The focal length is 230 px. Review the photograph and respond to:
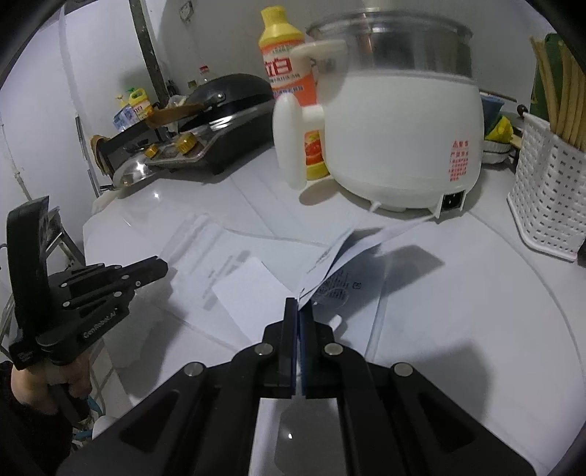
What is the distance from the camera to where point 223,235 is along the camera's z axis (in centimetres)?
24.5

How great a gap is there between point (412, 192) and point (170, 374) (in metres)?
0.248

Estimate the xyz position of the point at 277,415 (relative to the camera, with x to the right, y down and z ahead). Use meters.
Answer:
(-0.012, 0.102, 0.106)

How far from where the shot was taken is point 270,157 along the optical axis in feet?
1.275

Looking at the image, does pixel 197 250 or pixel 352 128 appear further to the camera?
pixel 197 250

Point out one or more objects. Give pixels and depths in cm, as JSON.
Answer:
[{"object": "slip", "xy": [249, 289], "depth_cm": 18.2}, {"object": "pot", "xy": [403, 128], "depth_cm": 13.4}, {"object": "paper", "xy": [349, 252], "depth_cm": 12.1}]

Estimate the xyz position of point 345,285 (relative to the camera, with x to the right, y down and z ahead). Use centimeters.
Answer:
(3.6, 3.1, 16.4)

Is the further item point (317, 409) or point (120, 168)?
point (120, 168)

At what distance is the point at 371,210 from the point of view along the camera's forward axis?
0.693 feet

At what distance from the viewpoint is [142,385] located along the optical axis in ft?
0.417

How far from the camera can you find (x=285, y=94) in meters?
0.170

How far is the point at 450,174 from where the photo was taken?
0.476 feet

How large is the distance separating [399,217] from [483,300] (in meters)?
0.114

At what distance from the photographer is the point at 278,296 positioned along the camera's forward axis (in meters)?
0.170

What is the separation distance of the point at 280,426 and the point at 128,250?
0.335 meters

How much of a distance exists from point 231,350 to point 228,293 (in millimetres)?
54

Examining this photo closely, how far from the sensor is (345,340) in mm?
134

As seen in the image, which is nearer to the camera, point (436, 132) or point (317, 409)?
point (317, 409)
